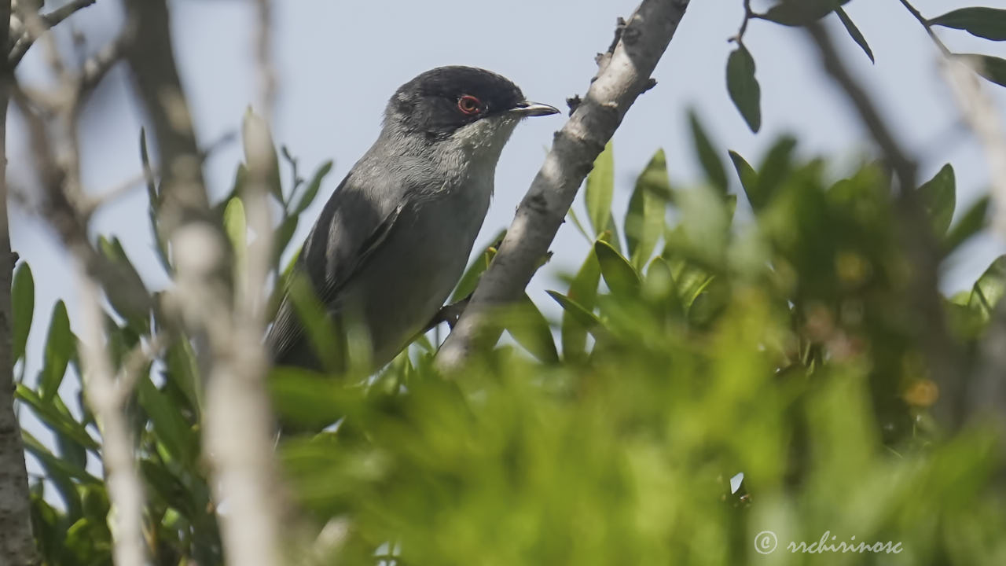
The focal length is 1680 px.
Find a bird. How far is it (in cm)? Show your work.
Pixel: (405, 217)
Endpoints: (308, 368), (492, 75)
Size in pixels = √((492 - 308)² + (368 - 75)²) = 346 px
True size ≈ 8.1 cm
Distance from the camera = focal length · true size / size in pixels = 1680 · 8.1 / 346 = 39.3 cm
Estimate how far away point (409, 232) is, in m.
0.391
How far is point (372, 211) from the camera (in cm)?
39.3
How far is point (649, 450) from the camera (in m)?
0.187
